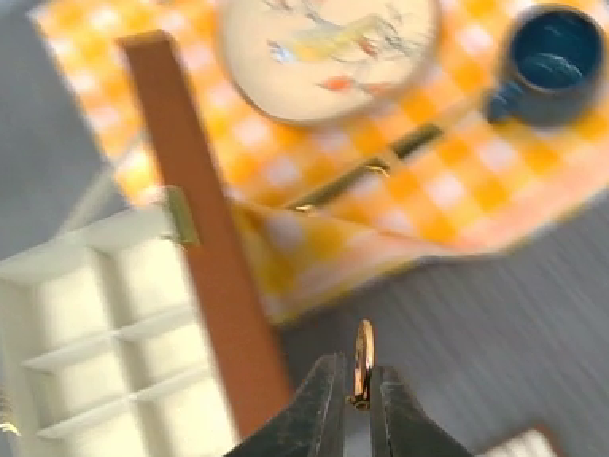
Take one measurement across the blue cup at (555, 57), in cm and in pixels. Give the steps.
True size ≈ 9.2 cm
Edge pixels: (530, 124), (574, 8)
Size in the image = √((574 - 530)² + (124 - 8)²) = 124 px
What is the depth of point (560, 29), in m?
0.50
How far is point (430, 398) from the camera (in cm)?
48.8
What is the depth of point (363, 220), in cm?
52.4
